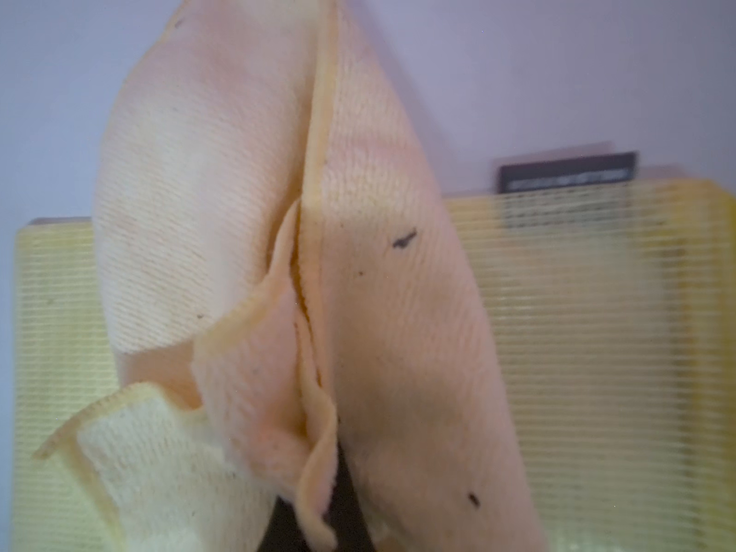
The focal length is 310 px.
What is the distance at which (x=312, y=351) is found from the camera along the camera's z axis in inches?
3.52

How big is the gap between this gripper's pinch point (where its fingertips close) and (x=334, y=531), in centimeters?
3.8

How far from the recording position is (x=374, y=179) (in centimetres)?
9.1

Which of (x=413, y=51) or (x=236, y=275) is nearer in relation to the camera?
(x=236, y=275)

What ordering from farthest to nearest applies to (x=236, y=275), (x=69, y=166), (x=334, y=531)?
(x=69, y=166)
(x=236, y=275)
(x=334, y=531)

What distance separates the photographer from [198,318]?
92mm

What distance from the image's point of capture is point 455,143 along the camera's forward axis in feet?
0.360

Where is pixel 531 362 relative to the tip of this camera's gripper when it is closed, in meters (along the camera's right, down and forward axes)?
(0.063, -0.025, 0.013)

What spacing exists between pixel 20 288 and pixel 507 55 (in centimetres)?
20.6

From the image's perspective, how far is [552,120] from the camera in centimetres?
10.9

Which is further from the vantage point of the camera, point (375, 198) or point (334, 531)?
point (375, 198)

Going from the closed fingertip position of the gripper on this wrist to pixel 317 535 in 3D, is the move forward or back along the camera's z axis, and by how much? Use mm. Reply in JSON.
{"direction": "back", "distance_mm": 38}

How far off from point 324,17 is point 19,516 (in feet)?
0.685

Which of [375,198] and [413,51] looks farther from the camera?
[413,51]

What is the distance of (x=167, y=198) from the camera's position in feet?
0.302

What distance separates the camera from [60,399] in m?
0.109

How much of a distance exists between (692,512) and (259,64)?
0.183 metres

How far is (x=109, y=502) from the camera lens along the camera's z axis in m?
0.091

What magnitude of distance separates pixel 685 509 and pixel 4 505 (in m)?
0.239

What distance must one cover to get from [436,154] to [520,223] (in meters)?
0.035

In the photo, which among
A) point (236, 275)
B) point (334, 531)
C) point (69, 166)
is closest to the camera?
point (334, 531)

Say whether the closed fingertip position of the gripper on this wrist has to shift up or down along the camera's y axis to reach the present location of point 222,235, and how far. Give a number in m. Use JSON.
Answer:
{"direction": "up", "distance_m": 0.062}

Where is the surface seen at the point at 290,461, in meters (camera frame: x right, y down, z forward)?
(-0.019, 0.042, 0.074)

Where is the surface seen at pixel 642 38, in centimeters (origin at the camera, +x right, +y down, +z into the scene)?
(8.8, -7.2, 11.2)

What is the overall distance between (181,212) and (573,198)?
0.127 meters

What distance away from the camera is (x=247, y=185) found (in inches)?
3.55

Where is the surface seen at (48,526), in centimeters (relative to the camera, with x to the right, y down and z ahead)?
(-12.6, 9.3, 10.7)
